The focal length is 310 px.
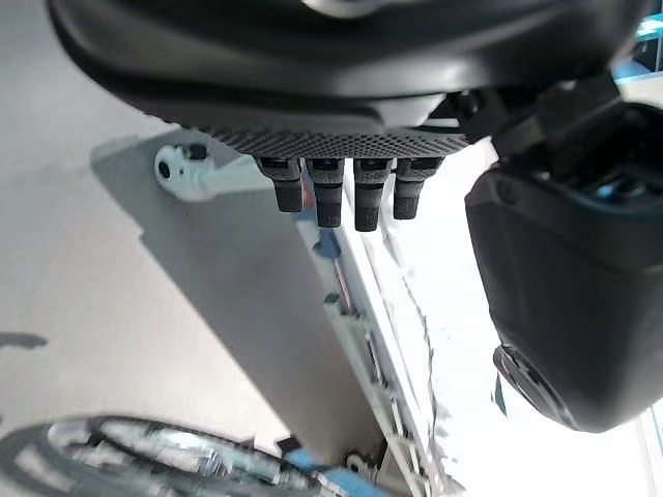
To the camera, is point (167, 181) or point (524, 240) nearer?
point (524, 240)

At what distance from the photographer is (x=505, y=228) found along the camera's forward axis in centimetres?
6.9

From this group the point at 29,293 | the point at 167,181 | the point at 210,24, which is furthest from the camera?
the point at 167,181

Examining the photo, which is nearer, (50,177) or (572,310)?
(572,310)

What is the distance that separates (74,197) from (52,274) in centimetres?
14.1

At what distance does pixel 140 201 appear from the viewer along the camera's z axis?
0.641 meters

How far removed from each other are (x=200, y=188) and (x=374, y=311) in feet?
1.511

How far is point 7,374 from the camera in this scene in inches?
18.41

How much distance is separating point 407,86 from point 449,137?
0.022m

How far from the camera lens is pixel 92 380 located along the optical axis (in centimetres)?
56.1

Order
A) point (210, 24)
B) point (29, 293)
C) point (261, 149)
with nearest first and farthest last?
point (210, 24)
point (261, 149)
point (29, 293)

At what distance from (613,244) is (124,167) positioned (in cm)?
76.9

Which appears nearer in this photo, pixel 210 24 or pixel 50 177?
pixel 210 24

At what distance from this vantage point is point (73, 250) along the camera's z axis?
0.540 meters

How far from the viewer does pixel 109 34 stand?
0.046 m

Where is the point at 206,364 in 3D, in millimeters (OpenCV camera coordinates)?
(-334, 247, 750)

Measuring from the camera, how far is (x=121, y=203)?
2.014ft

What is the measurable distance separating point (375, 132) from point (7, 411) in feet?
2.309

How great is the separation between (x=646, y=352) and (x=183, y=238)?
776 mm

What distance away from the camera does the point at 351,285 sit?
15.47 inches

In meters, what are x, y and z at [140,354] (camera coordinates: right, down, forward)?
(-0.411, 0.185, 0.626)

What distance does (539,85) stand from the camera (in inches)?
2.14

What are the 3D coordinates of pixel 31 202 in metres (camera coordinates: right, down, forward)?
(-0.502, -0.094, 0.496)
